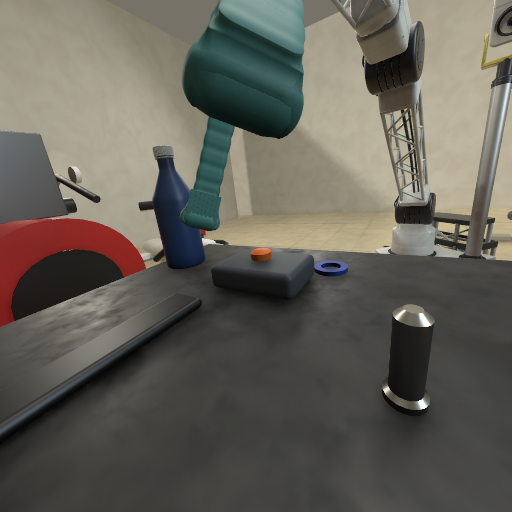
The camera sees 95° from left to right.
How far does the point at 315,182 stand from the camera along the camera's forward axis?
6.250 m

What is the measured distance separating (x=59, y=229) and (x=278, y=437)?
125.9 cm

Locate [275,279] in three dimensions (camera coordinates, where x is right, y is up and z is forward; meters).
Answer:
(0.024, -0.028, 0.282)

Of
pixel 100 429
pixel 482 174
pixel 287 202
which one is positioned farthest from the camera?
pixel 287 202

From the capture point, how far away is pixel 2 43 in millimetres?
2997

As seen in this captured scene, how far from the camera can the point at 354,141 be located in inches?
216.07

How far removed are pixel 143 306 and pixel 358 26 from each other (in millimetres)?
692

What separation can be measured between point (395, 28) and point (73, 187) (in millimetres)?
1626

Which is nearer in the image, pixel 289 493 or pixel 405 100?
pixel 289 493

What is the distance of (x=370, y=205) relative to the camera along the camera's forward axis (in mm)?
5733

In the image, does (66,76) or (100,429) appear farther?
(66,76)

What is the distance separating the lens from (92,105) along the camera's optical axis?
3.880 meters

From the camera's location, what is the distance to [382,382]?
0.164 m

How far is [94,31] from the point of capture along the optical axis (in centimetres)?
383.3

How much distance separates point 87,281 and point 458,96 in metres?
6.450

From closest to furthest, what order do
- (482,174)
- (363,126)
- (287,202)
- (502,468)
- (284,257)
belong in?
(502,468) → (284,257) → (482,174) → (363,126) → (287,202)

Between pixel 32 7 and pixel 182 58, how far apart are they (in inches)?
107.58

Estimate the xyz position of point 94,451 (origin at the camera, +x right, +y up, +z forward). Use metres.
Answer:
(-0.097, -0.118, 0.141)

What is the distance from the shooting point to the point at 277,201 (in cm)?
700.6

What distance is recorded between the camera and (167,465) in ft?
0.423

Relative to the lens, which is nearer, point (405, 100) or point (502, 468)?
point (502, 468)

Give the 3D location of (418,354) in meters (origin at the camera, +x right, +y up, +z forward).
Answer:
(0.090, -0.055, 0.129)

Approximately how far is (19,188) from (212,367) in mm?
1657
